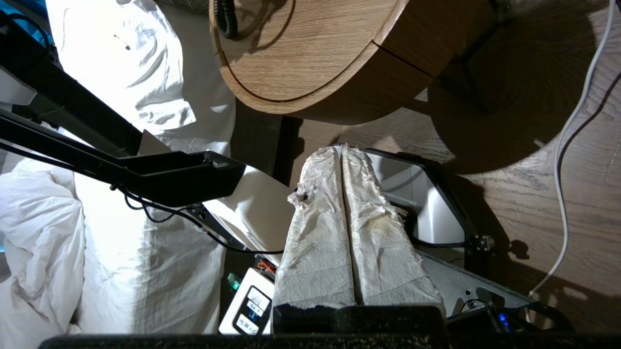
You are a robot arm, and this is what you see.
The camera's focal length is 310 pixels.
[request] Farther one, the spot at pixel [239, 152] or the spot at pixel [615, 38]?
[reply] spot at pixel [239, 152]
[request] The spot at pixel [199, 239] from the spot at pixel [239, 152], distance, in cm? Leave out the unit.
[reply] 30.6
[request] Tell me: the spot at pixel [199, 239] or the spot at pixel [476, 245], which is nearer the camera?
[reply] spot at pixel [476, 245]
